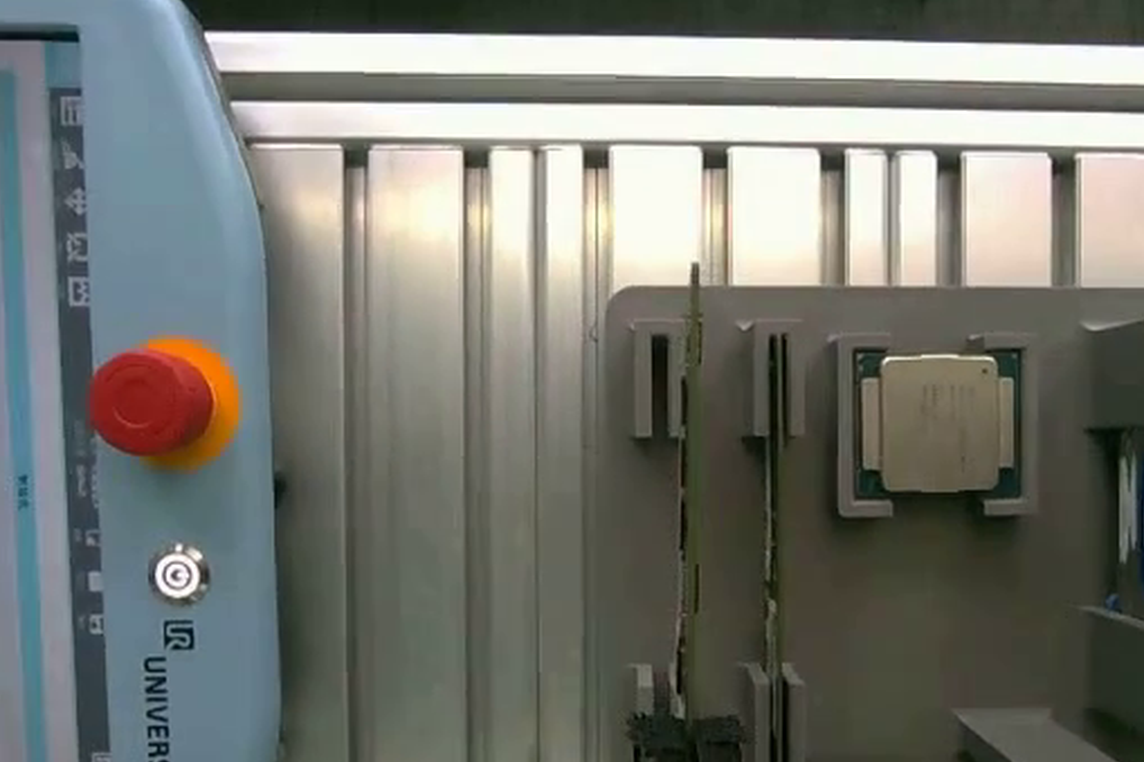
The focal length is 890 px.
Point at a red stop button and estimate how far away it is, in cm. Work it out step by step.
Location: (153, 405)
Edge pixels: (152, 351), (152, 455)
Apparent size = 455 - 351 = 104 px
Actual size ≈ 2.8 cm
Distance = focal length · actual size / apparent size = 890 · 2.8 / 104 = 24.0 cm
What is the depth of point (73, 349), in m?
0.254
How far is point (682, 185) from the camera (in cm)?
29.6
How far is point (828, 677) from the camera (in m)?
0.293
